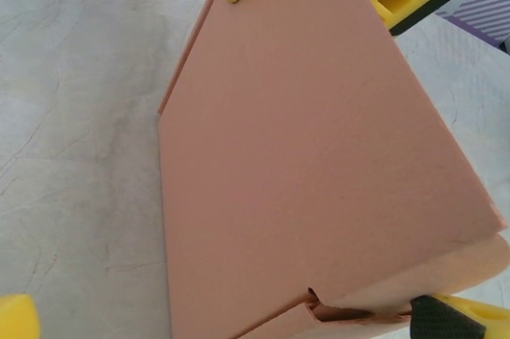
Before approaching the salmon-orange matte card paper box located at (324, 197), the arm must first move 2 centimetres right and 3 centimetres up.
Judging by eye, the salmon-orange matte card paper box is 9 centimetres from the camera.
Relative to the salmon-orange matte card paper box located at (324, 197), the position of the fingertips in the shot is lower.
